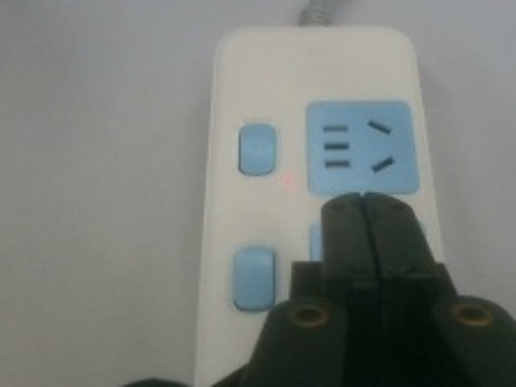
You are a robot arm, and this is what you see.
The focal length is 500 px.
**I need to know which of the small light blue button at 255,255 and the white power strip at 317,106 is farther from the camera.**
white power strip

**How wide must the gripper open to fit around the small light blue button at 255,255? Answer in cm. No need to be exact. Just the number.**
1

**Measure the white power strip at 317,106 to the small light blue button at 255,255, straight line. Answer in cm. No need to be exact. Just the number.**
6

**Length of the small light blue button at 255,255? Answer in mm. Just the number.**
18

